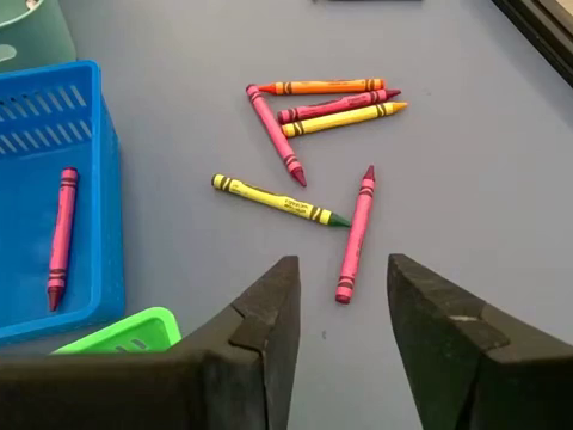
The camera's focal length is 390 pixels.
Choose one: which is farther from the gripper's fingertips, the blue basket at pixel (18, 124) or the yellow crayon at pixel (376, 111)?
[1] the blue basket
[2] the yellow crayon
[1]
The location of the pink crayon at pixel (361, 219): how do I move the blue basket at pixel (18, 124) there, using the camera's left/right, up/down and forward/back?
[1] left: 21.3 cm, down: 5.9 cm and back: 0.6 cm
[2] right: 21.3 cm, down: 5.9 cm and back: 0.6 cm
[3] right: 21.3 cm, up: 5.9 cm and back: 0.6 cm
[4] left: 21.3 cm, up: 5.9 cm and back: 0.6 cm
[2]
Must the red crayon at pixel (66, 203) go left or right to be in the horizontal centre of the picture?
[1] right
[2] left
[1]
In image coordinates, must the red crayon at pixel (66, 203) move up or down to reach the blue basket at pixel (18, 124)?
[1] up
[2] down
[1]
If the gripper were moved 30 cm forward, would its fingertips pass beyond the red crayon at pixel (66, 203)?
[1] Yes
[2] No
[1]
